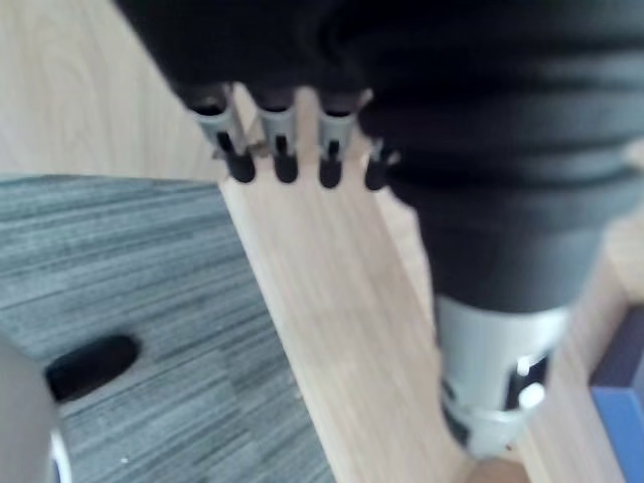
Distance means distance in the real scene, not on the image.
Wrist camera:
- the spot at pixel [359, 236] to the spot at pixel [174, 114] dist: 43.7 centimeters
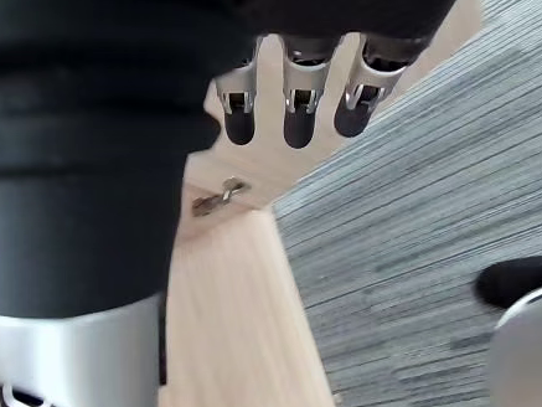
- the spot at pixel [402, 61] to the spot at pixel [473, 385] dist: 55.4 centimeters
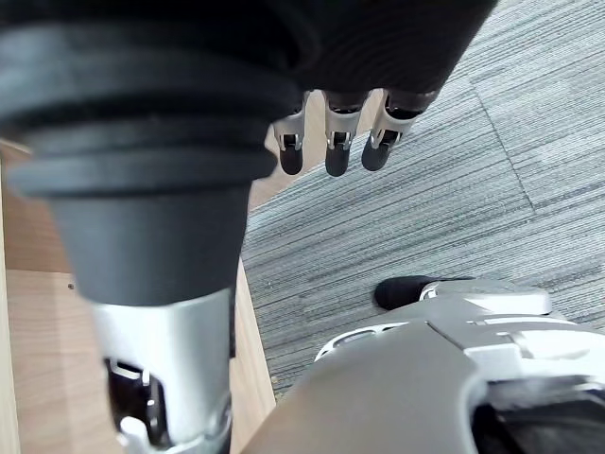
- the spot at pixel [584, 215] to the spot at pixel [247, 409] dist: 69.5 centimeters
